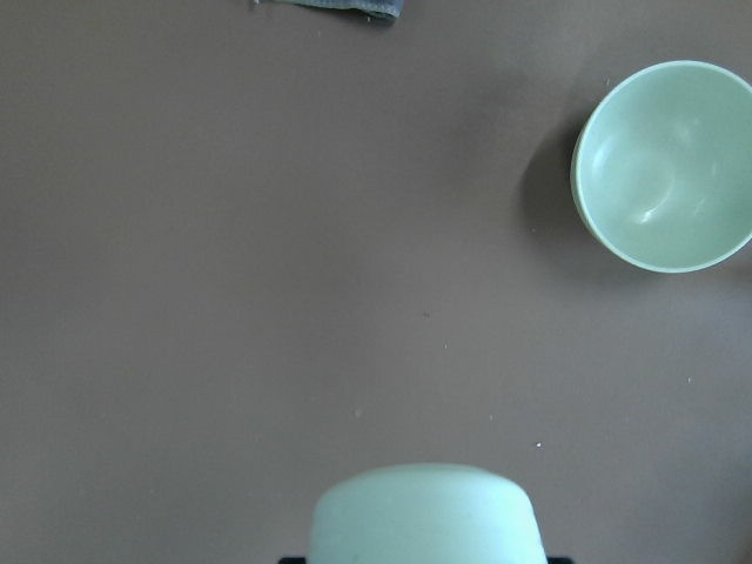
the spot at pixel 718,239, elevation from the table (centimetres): 5
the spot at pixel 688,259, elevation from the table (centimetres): 6
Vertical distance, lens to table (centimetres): 40
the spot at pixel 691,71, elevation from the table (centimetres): 5
